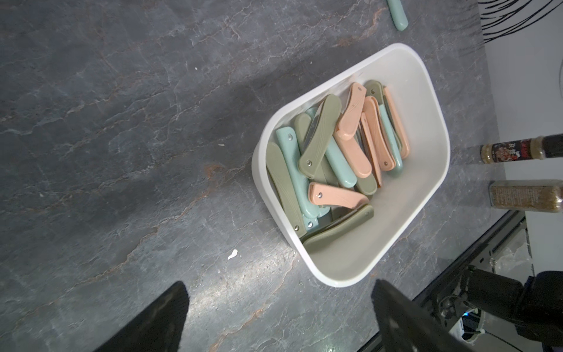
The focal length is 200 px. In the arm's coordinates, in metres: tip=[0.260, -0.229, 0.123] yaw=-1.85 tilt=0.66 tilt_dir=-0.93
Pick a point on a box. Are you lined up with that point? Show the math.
Box: at (432, 170)
Going straight down, the gripper lands at: (229, 235)
Offset right in the picture ≈ 0.245 m
Offset up in the picture ≈ 0.066 m
Picture right, in the arm's axes = (cos(yaw), sin(yaw)) = (cos(-1.85), sin(-1.85)) = (-0.276, -0.961)
Picture up, in the arm's axes = (-sin(yaw), cos(yaw)) = (0.961, -0.276)
Move = offset right · picture right + offset up · picture up = 0.245 · (-0.276, -0.961) + 0.066 · (0.961, -0.276) = (-0.004, -0.254) m
New position = tip + move = (0.260, -0.229) + (-0.004, -0.254) = (0.256, -0.483) m
Length of the move = √((-0.004)² + (-0.254)²) = 0.254 m
Lined up (within 0.02 m)? 0.254 ≥ 0.02, so no
